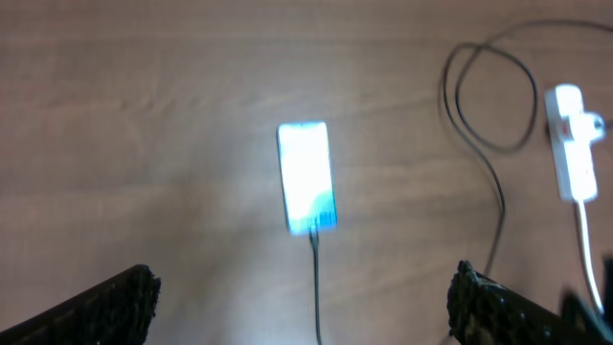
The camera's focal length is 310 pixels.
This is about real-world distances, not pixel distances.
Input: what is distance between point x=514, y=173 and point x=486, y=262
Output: Around 17 cm
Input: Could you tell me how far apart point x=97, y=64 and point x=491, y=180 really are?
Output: Around 65 cm
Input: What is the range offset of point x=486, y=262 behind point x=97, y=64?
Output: Around 11 cm
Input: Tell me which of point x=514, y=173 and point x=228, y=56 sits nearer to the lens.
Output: Point x=228, y=56
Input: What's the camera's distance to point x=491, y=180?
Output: Around 55 cm
